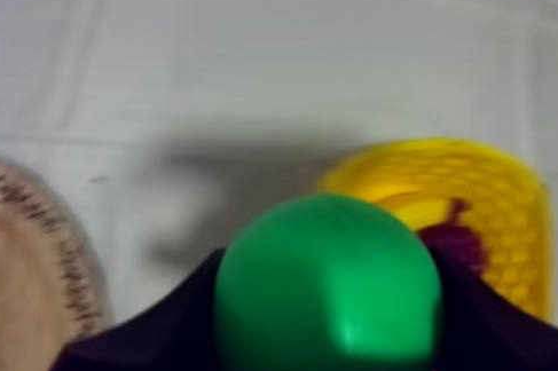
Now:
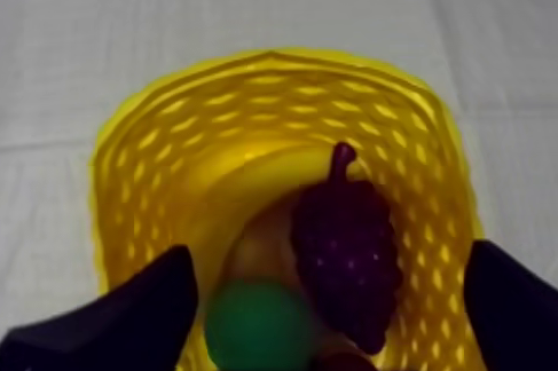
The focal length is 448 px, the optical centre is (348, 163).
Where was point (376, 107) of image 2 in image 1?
[498, 181]
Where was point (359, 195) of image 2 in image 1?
[470, 241]
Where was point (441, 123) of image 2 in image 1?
[543, 206]
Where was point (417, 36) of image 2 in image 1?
[514, 108]
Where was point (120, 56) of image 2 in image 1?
[275, 80]
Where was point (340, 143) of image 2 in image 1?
[459, 198]
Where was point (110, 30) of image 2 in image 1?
[265, 52]
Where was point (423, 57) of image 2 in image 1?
[516, 128]
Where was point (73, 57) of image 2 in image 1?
[228, 71]
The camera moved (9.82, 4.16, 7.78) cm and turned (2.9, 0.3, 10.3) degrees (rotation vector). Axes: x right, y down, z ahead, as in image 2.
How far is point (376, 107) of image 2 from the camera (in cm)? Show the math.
In image 1: (498, 181)
Lens distortion: too large to triangulate
Depth by eye ≈ 25.2 cm
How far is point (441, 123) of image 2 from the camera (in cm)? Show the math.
In image 1: (543, 206)
Lens distortion: too large to triangulate
Depth by eye ≈ 22.7 cm
